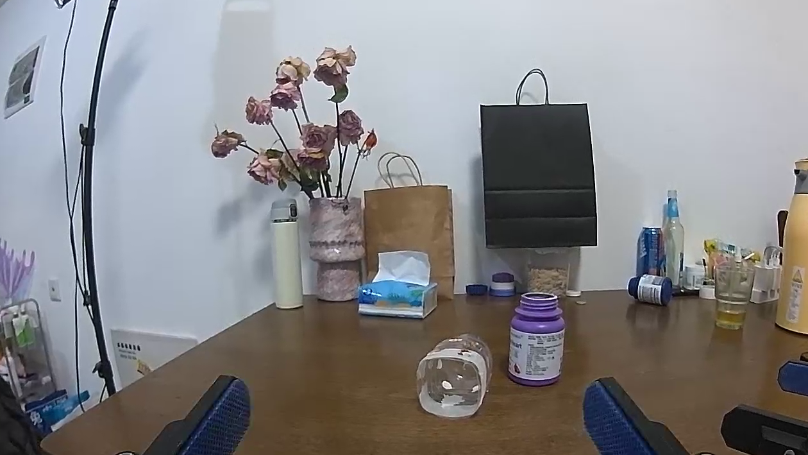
Question: Would denying that the white bottle at 673,228 is to the right of the flower vase at 338,228 be a mistake?
(1) no
(2) yes
Answer: 2

Question: If the robot was trying to centre the white bottle at 673,228, did its aim overshoot to the left?
(1) no
(2) yes
Answer: 2

Question: Going by the picture, should the purple bottle at 537,326 be shifted left or right to make it more off-centre?
(1) left
(2) right
Answer: 2

Question: The purple bottle at 537,326 never gets reached by a sideways scan starting at the image centre if the scan goes which way, right or left?
(1) right
(2) left
Answer: 2

